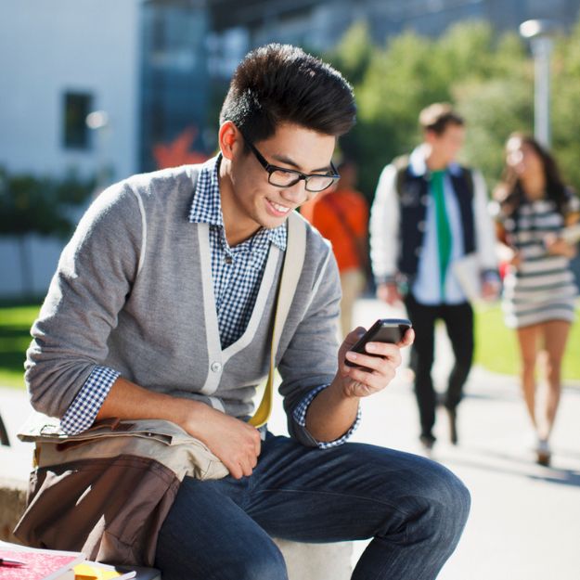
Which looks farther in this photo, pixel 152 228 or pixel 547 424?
pixel 547 424

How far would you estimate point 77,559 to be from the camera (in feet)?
7.23

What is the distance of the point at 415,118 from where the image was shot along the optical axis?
139 feet

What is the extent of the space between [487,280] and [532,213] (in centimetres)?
61

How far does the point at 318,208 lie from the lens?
9562 mm

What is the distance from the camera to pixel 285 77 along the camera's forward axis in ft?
9.16

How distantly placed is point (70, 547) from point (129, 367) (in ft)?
1.80

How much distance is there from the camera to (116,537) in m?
2.42

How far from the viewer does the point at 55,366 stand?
8.40 ft

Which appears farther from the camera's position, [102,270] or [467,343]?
[467,343]

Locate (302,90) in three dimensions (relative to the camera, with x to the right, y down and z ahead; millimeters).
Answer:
(36, -556, 2768)

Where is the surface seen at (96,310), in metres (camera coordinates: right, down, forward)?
(-0.51, 0.05, 2.61)

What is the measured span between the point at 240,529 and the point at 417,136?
1564 inches

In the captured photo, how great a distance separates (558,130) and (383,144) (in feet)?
28.4

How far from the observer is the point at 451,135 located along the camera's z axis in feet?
22.0

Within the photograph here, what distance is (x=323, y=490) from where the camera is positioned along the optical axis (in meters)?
2.83

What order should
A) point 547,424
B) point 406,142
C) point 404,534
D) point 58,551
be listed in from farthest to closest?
point 406,142 > point 547,424 > point 404,534 > point 58,551

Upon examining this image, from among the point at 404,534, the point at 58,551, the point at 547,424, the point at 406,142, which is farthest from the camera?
the point at 406,142

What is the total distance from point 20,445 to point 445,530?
2.28 metres

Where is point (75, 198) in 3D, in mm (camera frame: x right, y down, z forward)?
(-8126, -3483, 37625)

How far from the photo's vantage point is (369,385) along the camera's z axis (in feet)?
8.84

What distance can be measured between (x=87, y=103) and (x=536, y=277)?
122 ft
